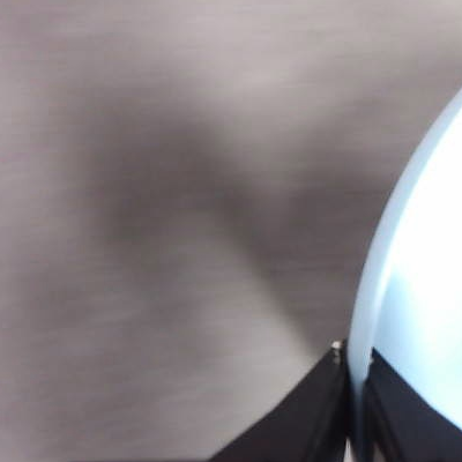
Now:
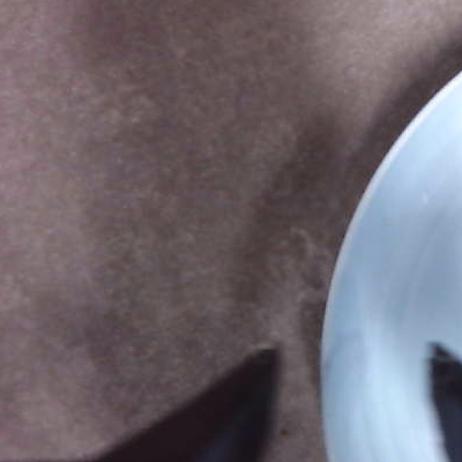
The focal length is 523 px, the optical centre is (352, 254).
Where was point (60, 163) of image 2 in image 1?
out of view
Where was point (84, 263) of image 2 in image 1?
out of view
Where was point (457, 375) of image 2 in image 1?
on the gripper
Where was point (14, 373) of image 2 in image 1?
out of view
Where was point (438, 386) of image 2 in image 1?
on the gripper
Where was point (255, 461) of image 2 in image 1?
on the gripper
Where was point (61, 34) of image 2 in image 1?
out of view
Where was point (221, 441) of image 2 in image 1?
on the gripper
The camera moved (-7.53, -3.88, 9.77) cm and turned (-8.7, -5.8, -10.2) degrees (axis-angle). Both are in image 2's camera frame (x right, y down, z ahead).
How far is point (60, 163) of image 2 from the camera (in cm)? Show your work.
Match in image 1: out of view, so can't triangulate
Depth by eye: about 15.9 cm
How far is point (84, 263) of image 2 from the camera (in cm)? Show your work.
Match in image 1: out of view, so can't triangulate
Depth by eye: about 15.8 cm
